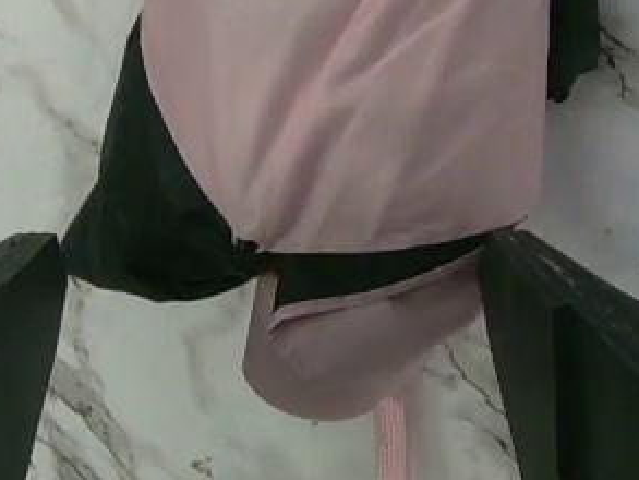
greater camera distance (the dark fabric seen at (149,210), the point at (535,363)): The dark fabric seen at (149,210).
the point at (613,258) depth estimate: 188 millimeters.
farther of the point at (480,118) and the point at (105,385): The point at (105,385).
